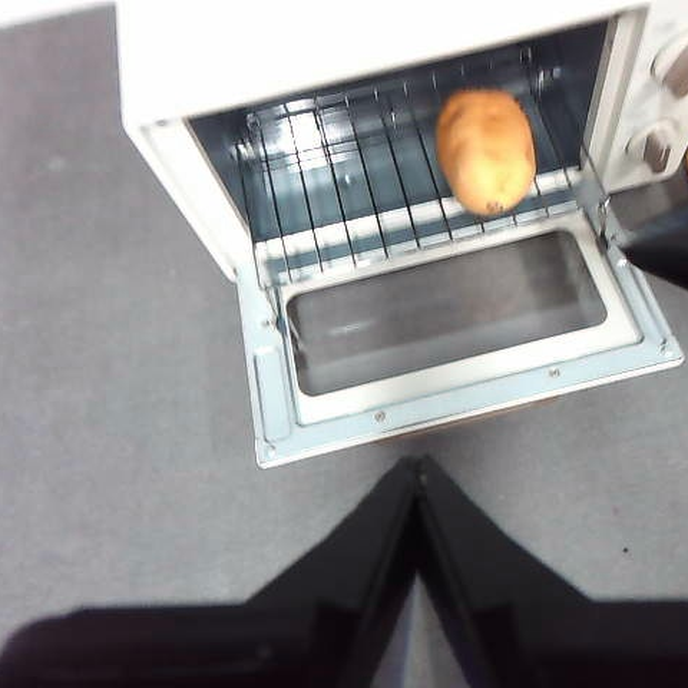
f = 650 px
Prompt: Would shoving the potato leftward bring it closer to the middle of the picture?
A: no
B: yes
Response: B: yes

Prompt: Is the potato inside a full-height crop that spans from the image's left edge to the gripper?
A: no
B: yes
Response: A: no

